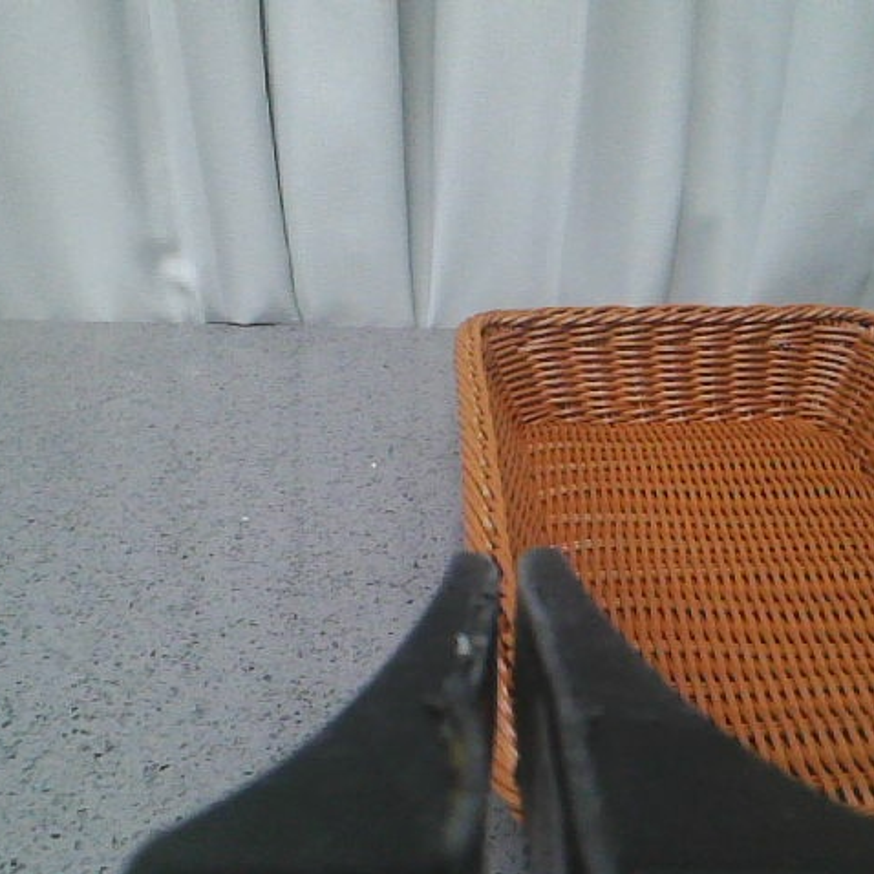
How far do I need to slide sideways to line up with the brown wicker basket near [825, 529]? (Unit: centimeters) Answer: That's 14.6 centimeters right.
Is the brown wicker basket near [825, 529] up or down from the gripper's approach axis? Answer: The gripper should go down.
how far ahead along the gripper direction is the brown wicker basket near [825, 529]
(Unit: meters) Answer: 0.257 meters more.
